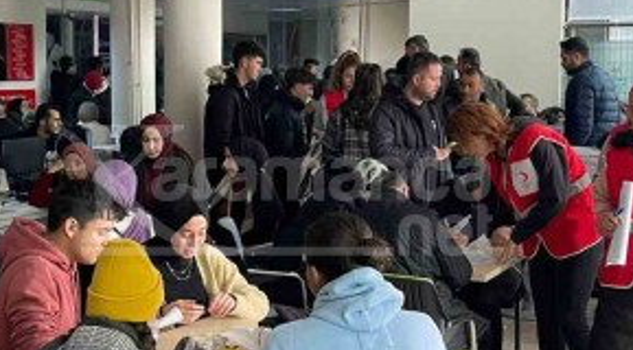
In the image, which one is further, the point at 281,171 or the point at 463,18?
the point at 463,18

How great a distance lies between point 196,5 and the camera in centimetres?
867

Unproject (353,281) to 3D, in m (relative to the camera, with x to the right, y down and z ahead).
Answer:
(0.09, 0.25, 2.53)

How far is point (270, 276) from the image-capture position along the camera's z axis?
16.5 feet

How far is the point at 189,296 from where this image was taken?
4041 millimetres

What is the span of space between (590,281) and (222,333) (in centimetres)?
192

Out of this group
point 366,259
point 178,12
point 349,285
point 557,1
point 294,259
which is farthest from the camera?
point 557,1

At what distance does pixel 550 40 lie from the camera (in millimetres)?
13713

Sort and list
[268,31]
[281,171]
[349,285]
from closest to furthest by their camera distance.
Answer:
[349,285]
[281,171]
[268,31]

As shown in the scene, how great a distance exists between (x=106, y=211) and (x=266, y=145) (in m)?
4.39

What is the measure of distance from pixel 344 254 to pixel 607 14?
11.6 m

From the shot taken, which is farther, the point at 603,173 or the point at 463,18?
the point at 463,18

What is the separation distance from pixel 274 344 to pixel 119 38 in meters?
10.5

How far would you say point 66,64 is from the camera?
1530 cm

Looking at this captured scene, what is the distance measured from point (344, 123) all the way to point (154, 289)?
318 cm

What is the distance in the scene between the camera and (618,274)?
4.11m

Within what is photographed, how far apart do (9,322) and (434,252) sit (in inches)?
71.8

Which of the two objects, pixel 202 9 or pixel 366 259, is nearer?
pixel 366 259

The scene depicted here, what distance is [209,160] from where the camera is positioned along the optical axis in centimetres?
760

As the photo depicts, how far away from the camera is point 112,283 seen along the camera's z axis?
3129 mm

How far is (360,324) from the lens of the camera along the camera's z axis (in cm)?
249

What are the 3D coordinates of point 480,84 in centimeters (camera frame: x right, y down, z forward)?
(102, -57, 685)

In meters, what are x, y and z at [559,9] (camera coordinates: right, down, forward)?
(3.00, -2.04, 13.66)
